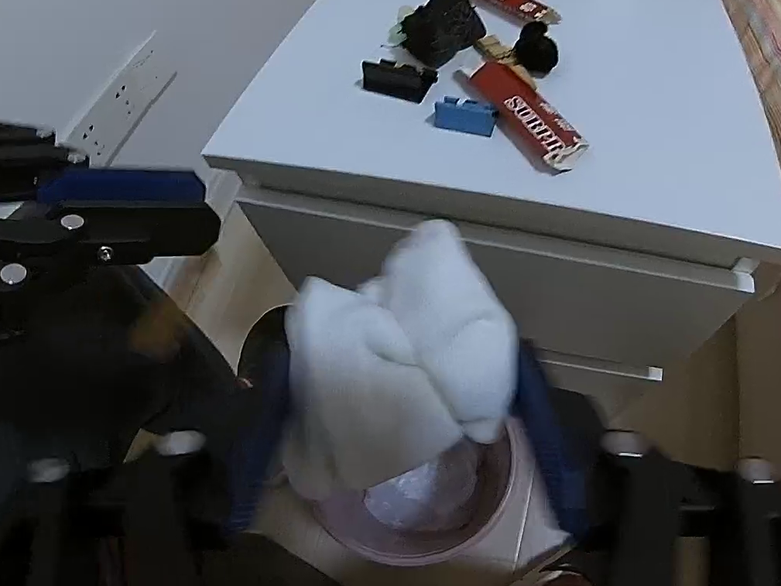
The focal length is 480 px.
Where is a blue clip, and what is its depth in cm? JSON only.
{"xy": [465, 115], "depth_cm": 24.7}
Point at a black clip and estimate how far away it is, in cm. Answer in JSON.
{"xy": [394, 81], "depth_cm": 27.2}
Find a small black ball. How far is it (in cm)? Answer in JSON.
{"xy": [539, 50], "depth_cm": 25.9}
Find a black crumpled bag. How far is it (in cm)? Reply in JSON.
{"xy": [442, 27], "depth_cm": 27.0}
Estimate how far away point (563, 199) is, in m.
0.219
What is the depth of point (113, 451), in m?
0.269
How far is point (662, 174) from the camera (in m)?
0.218
